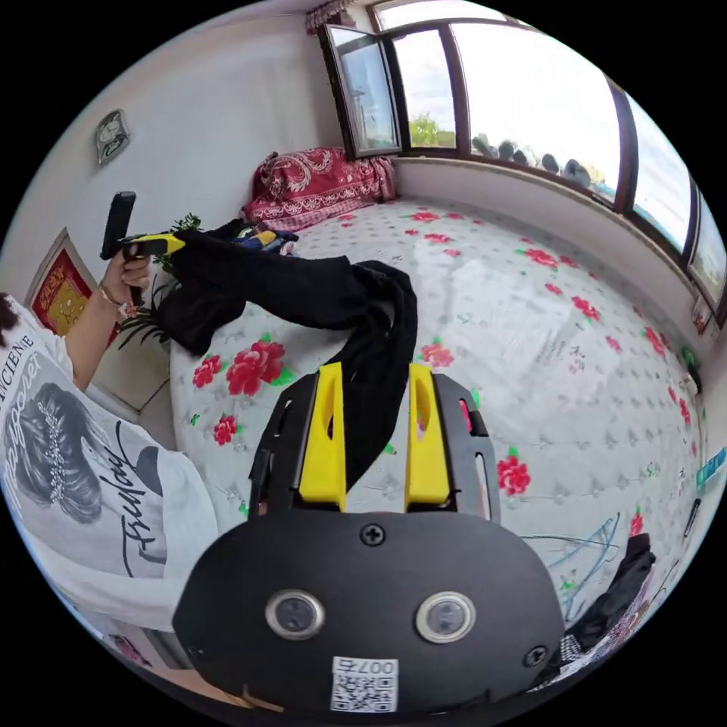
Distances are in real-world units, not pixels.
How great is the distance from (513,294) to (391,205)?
1.152 metres

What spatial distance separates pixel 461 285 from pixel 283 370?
0.569m

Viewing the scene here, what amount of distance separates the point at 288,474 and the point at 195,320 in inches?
31.12

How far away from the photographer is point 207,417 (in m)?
0.437

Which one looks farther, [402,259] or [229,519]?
[402,259]

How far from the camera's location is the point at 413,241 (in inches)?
31.96

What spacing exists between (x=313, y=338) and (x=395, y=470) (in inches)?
14.49

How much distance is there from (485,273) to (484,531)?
31.17 inches

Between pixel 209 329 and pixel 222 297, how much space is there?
0.399ft

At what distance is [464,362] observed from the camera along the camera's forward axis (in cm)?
42.9

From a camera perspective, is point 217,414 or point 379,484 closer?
point 379,484

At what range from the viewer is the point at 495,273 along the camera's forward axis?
610 millimetres

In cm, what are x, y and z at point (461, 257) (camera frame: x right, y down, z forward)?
(38.4, -43.1, 69.1)

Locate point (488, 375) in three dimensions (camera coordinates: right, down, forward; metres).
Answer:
(0.267, 0.009, 0.401)

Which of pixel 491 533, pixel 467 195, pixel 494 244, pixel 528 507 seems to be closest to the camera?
pixel 491 533

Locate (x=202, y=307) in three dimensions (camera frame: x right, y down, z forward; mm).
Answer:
(-559, -223, 613)

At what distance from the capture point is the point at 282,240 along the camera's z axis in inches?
28.21

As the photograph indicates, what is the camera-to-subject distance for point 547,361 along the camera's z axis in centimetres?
39.2

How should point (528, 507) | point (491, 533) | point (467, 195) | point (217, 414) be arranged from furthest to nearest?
point (467, 195)
point (217, 414)
point (528, 507)
point (491, 533)

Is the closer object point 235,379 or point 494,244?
point 235,379

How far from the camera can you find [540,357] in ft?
1.321

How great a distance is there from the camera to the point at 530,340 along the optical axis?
17.07 inches

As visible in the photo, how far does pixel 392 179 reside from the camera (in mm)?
1170
